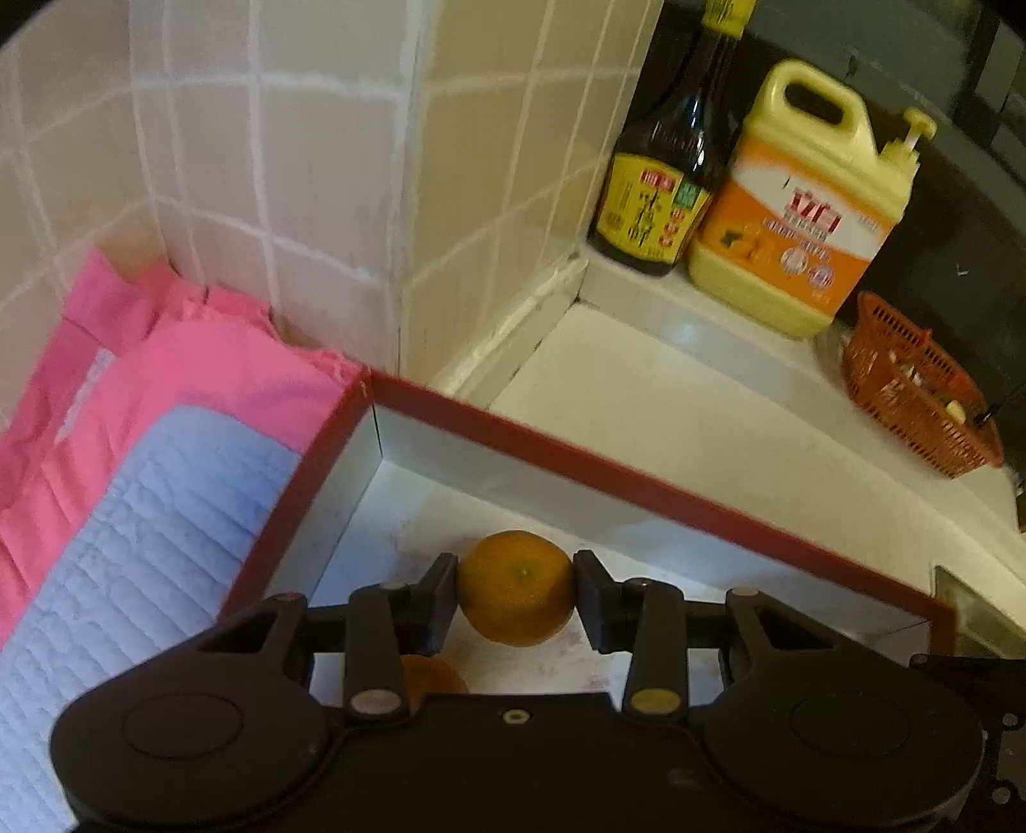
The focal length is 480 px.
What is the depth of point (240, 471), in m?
0.195
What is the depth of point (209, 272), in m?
0.216
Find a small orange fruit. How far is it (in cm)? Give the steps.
Position in the image: (514, 582)
Endpoints: (458, 593), (573, 584)
Apparent size = √((573 − 458)² + (593 − 584)²) = 115 px
Real size ≈ 3.1 cm
Distance = focal length × real size / apparent size = 480 × 3.1 / 115 = 12.9 cm
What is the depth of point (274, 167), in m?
0.147
